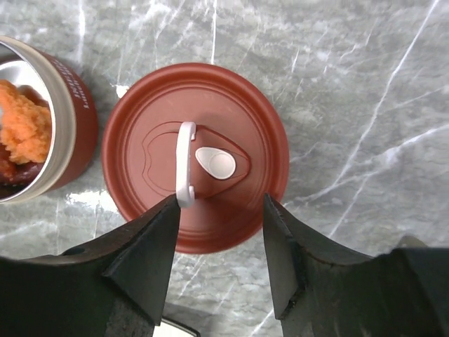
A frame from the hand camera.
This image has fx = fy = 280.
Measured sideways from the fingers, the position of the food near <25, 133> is 135 millimetres to the left.
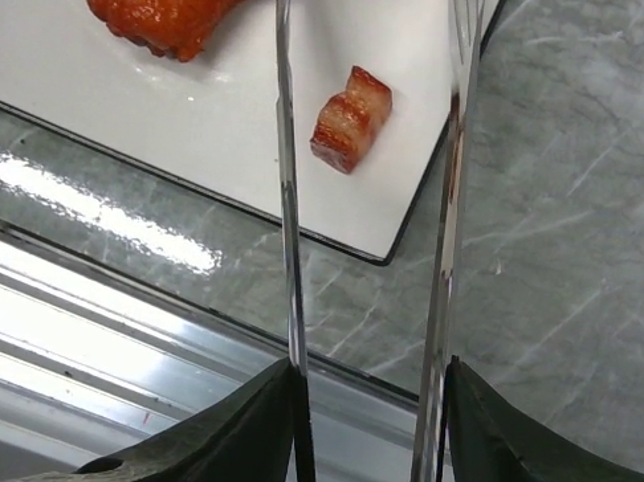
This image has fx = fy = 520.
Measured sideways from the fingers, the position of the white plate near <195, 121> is 74 millimetres to the left.
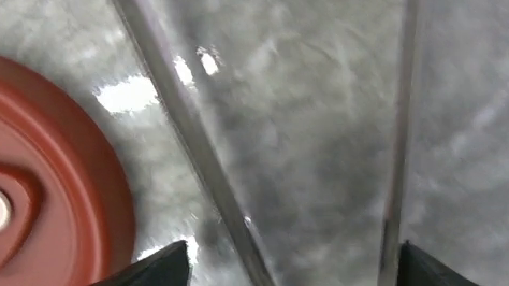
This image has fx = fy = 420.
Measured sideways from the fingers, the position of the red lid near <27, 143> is 83 millimetres to the left.
